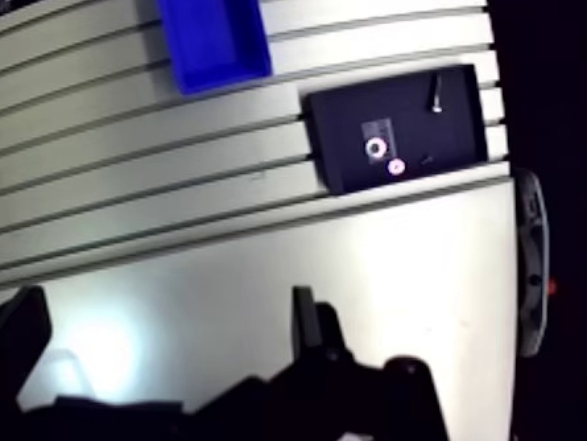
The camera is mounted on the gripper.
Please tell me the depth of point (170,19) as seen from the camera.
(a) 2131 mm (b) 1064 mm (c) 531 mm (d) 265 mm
(c)
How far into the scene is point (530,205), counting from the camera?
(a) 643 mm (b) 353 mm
(a)
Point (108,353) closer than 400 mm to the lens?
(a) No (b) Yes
(a)
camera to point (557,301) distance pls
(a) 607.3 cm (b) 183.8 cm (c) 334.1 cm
(b)
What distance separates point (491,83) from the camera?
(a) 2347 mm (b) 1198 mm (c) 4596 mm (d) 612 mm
(d)
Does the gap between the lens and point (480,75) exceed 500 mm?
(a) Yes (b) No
(a)
